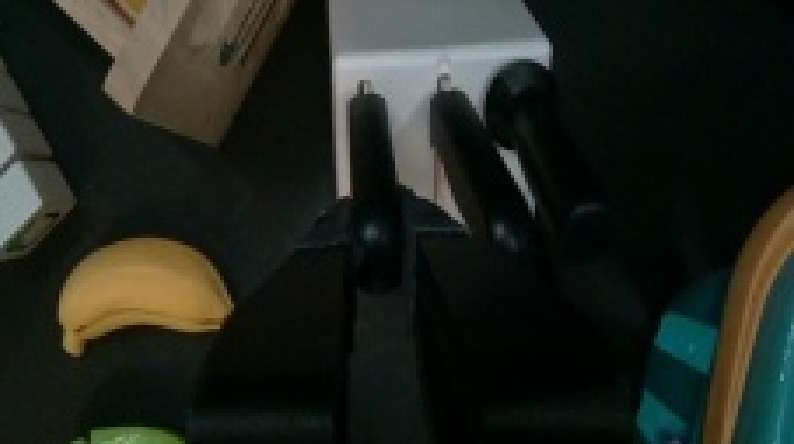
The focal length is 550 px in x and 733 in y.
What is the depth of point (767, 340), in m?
0.182
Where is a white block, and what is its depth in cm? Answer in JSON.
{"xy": [26, 201], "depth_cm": 26.9}
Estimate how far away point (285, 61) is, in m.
0.308
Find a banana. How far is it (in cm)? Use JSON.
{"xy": [166, 284], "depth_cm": 27.4}
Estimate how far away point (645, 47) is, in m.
0.307
